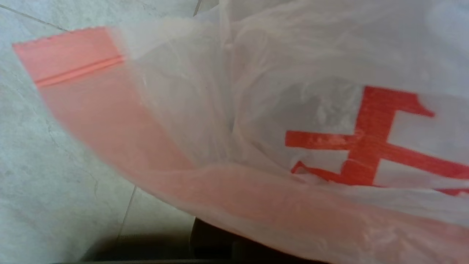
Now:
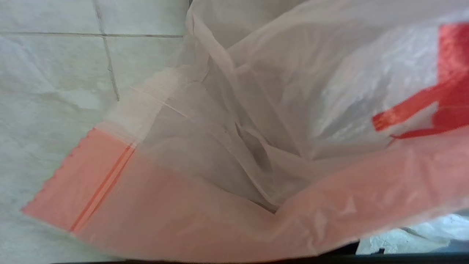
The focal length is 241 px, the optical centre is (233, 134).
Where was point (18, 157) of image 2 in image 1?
[39, 137]
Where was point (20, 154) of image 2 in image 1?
[42, 136]
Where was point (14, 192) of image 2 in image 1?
[12, 164]
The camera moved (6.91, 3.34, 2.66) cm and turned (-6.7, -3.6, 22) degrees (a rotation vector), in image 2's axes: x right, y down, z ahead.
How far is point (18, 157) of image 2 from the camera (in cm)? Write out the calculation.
Same point in image 1: (39, 137)
Lens distortion: small
Without the rotation = (39, 137) rotated by (6.7, 3.6, -22) degrees = (74, 176)
Disparity in x = 74 - 18 = 56 px
Pixels from centre = 74 - 233 = -159 px
Depth = (focal length * move right - pixels from centre * move ahead) / disparity = (241 * 6.91 - (-159) * 2.66) / 56 = (1665.31 - (-422.94)) / 56 = 2088.25 / 56 = 37.3 cm
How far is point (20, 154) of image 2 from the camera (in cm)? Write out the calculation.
Same point in image 1: (42, 136)
Lens distortion: small
Without the rotation = (42, 136) rotated by (6.7, 3.6, -22) degrees = (76, 174)
Disparity in x = 76 - 20 = 56 px
Pixels from centre = 76 - 233 = -157 px
Depth = (focal length * move right - pixels from centre * move ahead) / disparity = (241 * 6.91 - (-157) * 2.66) / 56 = (1665.31 - (-417.62)) / 56 = 2082.93 / 56 = 37.2 cm
